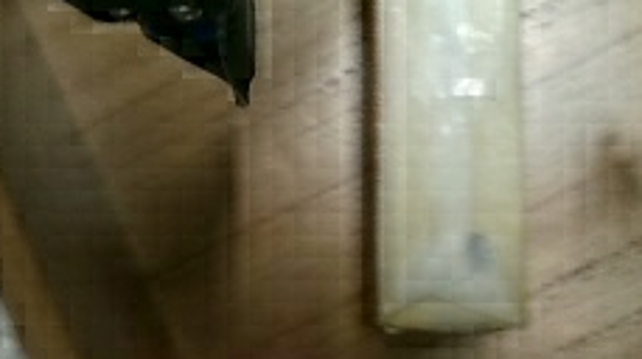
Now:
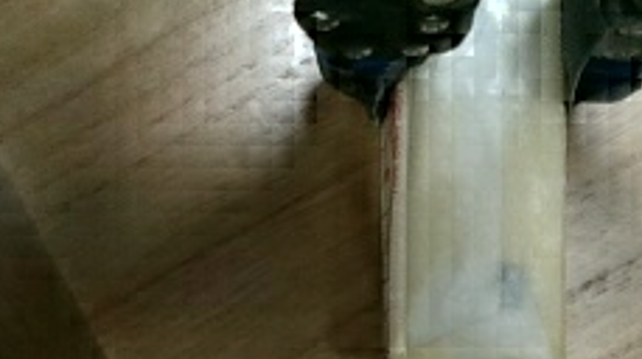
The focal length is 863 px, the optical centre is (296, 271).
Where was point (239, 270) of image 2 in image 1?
[276, 245]
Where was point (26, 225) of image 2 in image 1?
[103, 198]
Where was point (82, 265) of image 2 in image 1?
[147, 234]
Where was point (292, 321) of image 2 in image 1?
[318, 289]
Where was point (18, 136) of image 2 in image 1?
[102, 127]
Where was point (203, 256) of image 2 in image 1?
[246, 232]
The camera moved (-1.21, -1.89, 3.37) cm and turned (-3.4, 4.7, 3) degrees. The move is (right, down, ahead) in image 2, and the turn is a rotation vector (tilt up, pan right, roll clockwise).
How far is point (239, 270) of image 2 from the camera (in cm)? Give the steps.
Match in image 1: (276, 245)
Lens distortion: small
With the camera's turn undone = (276, 245) rotated by (3.4, -4.7, -3) degrees = (202, 196)
Shift in y = 196 - 270 = -74 px
Pixels from centre = 196 - 271 = -75 px
Depth = (focal length × move down - pixels from centre × move ahead) / shift = (863 × (-1.89) - (-75) × 3.37) / (-74) = (-1631.07 - (-252.75)) / (-74) = -1378.32 / (-74) = 18.6 cm
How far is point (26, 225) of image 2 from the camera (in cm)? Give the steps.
Match in image 1: (103, 198)
Lens distortion: small
With the camera's turn undone = (103, 198) rotated by (3.4, -4.7, -3) degrees = (21, 156)
Shift in y = 156 - 225 = -69 px
Pixels from centre = 156 - 271 = -115 px
Depth = (focal length × move down - pixels from centre × move ahead) / shift = (863 × (-1.89) - (-115) × 3.37) / (-69) = (-1631.07 - (-387.55)) / (-69) = -1243.52 / (-69) = 18.0 cm
